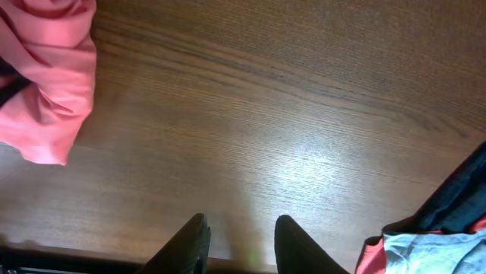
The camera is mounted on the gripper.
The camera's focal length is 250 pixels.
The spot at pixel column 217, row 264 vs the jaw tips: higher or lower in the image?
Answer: Lower
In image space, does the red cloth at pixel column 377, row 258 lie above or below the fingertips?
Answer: Below
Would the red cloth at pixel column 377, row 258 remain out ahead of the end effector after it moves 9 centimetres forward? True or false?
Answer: True
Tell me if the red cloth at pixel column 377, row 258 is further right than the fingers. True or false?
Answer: True
